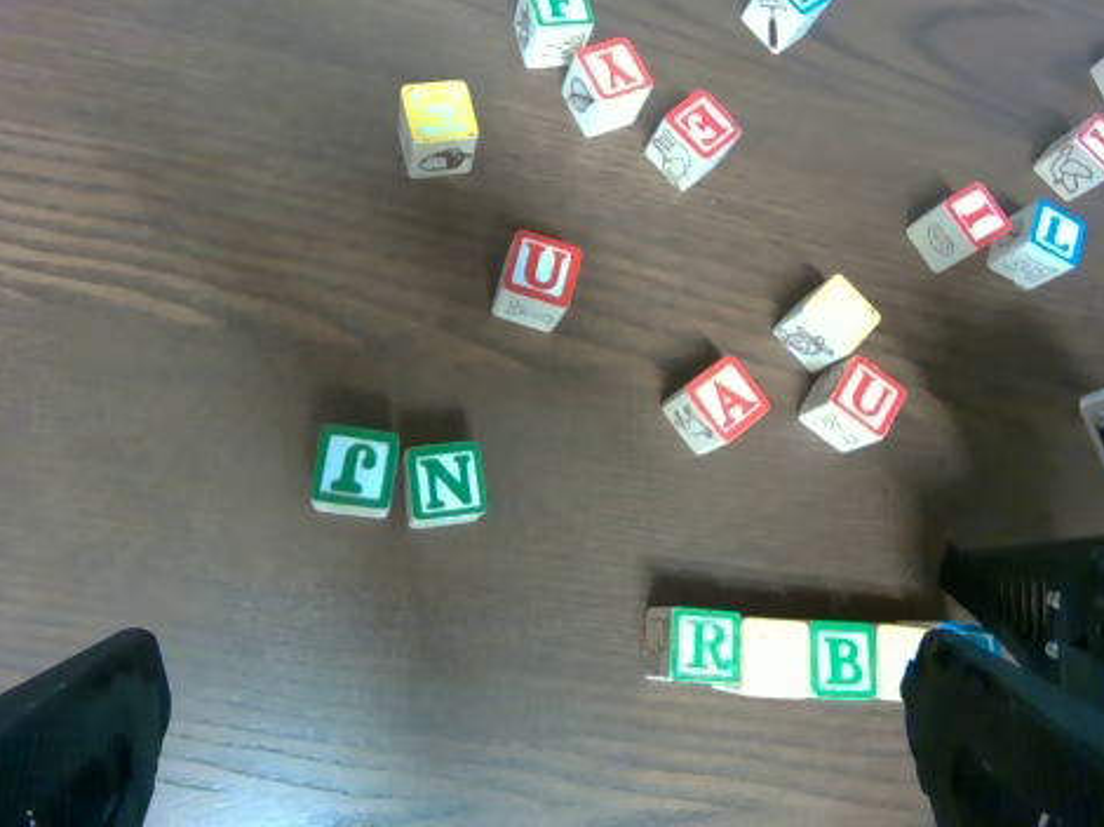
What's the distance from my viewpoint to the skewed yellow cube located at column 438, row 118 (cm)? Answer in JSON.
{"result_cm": 34}
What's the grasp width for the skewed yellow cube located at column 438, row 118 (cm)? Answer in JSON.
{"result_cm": 3}
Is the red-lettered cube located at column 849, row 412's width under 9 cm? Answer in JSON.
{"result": true}
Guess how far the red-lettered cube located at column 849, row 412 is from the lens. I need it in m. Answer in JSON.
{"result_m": 0.34}
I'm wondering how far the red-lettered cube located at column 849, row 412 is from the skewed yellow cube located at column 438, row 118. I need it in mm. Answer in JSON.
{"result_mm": 226}
